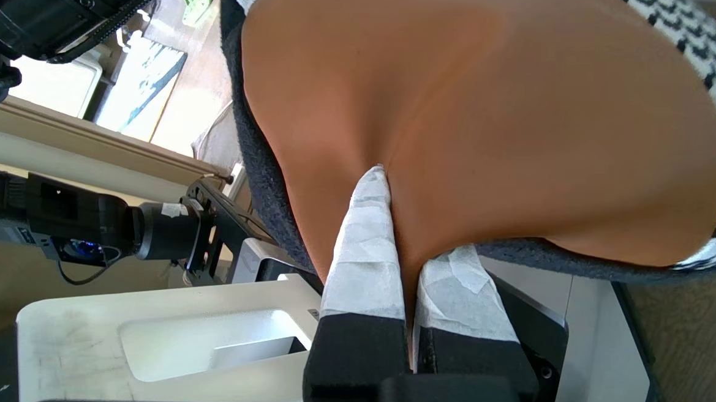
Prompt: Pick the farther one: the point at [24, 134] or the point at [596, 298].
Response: point at [24, 134]

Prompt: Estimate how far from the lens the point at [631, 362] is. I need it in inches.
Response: 16.8

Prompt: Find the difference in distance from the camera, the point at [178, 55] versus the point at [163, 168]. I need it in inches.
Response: 49.0

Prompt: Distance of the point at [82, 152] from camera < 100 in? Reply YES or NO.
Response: YES.

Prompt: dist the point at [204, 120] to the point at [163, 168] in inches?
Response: 35.8

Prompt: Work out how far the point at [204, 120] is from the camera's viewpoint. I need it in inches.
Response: 83.9

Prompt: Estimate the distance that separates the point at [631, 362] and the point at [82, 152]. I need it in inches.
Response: 53.6

